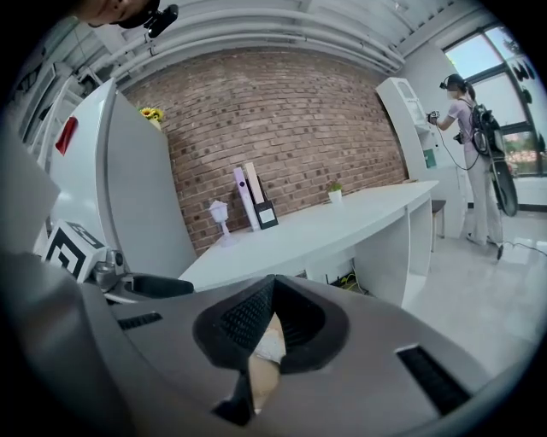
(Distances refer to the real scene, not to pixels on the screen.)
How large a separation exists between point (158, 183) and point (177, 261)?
418 mm

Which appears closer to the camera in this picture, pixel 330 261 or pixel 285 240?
pixel 285 240

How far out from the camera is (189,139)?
0.75m

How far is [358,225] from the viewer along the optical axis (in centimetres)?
31.3

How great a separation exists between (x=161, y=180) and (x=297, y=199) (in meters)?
0.85

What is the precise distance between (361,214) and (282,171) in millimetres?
627

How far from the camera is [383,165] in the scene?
1.08 m

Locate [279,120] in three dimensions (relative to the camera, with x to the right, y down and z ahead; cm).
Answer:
(3.1, -69.8, 86.1)

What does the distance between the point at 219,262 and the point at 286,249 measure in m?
0.20

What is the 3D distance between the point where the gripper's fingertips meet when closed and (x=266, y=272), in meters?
0.17

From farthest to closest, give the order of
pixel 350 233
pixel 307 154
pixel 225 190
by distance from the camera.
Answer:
pixel 307 154 → pixel 225 190 → pixel 350 233

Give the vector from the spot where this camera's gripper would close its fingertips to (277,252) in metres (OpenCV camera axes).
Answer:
(0.013, 0.047, 0.211)

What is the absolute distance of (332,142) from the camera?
0.95m

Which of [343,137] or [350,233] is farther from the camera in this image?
[343,137]

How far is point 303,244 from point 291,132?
2.920 ft

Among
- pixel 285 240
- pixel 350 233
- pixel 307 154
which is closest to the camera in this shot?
pixel 350 233

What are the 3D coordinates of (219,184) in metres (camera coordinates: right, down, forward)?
(-0.370, -0.186, 0.811)

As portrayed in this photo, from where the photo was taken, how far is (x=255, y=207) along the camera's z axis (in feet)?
1.97

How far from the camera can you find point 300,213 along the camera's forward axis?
781 mm

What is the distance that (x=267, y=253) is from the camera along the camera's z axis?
0.32 meters

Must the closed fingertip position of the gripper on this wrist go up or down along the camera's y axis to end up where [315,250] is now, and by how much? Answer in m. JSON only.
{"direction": "down", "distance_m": 0.032}

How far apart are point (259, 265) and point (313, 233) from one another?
0.622 feet

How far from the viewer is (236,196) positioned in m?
0.84

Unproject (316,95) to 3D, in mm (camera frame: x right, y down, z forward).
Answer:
(381, -1075, 907)

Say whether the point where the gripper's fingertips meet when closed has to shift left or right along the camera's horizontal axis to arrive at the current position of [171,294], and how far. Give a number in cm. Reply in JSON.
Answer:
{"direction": "left", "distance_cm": 15.7}

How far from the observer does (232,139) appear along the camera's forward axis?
810 mm

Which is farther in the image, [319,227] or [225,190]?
[225,190]
